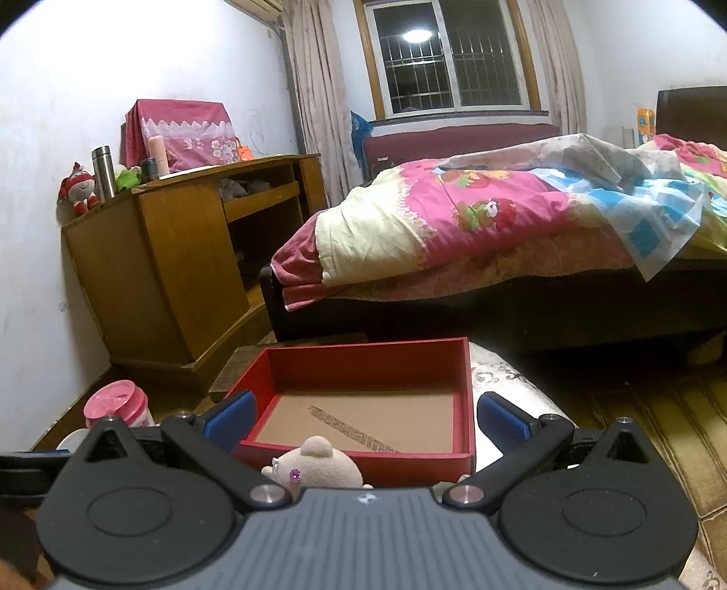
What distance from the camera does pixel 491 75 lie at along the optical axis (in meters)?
2.378

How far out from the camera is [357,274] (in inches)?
22.04

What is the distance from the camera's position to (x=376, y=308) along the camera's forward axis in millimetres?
602

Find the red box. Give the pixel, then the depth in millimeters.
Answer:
(364, 359), 441 millimeters

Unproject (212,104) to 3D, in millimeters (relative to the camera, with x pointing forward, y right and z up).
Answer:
(1374, -804, 1097)

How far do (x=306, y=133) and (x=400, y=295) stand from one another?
2.532 meters

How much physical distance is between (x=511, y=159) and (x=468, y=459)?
696 millimetres

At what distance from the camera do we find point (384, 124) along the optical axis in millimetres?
2639

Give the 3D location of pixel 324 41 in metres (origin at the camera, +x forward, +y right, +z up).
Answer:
(2.199, -0.375, 2.366)

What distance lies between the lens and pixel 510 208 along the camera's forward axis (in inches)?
19.48

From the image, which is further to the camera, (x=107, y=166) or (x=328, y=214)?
(x=107, y=166)

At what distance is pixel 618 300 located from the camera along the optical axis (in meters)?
0.516

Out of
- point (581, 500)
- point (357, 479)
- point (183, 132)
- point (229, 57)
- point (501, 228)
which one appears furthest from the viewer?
point (229, 57)

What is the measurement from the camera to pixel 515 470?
0.205 ft

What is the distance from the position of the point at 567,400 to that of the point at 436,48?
10.381 ft

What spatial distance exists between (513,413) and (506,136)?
292.8 cm

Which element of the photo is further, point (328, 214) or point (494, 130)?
point (494, 130)

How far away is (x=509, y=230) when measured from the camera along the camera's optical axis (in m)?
0.495
